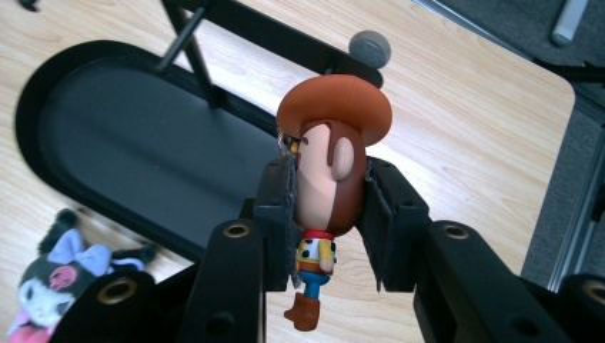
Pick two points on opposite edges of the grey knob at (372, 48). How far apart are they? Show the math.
True size ≈ 4.8 cm
Opposite edges: (352, 39), (389, 57)
Size in the image = √((389 - 352)² + (57 - 39)²) = 41 px
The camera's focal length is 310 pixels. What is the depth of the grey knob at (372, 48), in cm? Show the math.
Depth = focal length × true size / size in the image = 310 × 4.8 / 41 = 36.3 cm
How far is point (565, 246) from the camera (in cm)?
103.7
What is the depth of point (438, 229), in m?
0.07
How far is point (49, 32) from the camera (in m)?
0.32
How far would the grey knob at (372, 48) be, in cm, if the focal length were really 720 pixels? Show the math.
Depth = focal length × true size / size in the image = 720 × 4.8 / 41 = 84.3 cm
